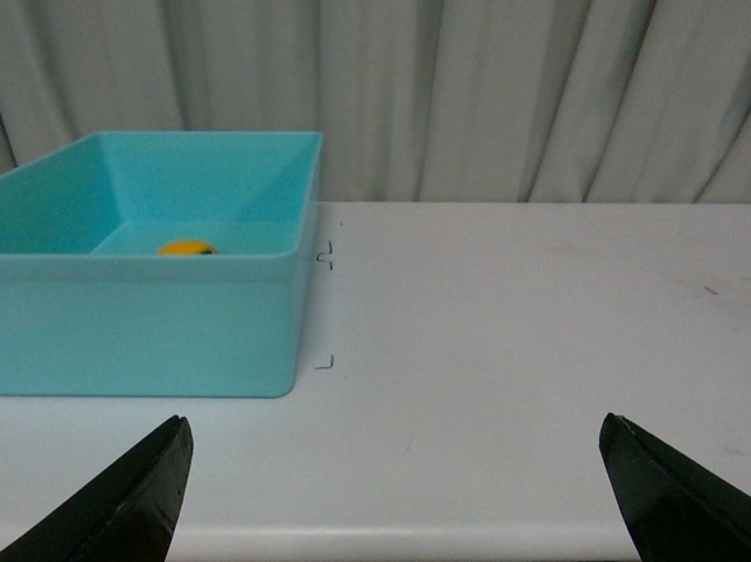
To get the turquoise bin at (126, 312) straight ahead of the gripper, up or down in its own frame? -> Move the gripper down.
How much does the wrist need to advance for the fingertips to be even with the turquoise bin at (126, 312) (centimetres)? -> Roughly 18.4 cm.
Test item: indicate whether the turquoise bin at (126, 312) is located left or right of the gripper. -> Left, that's it.
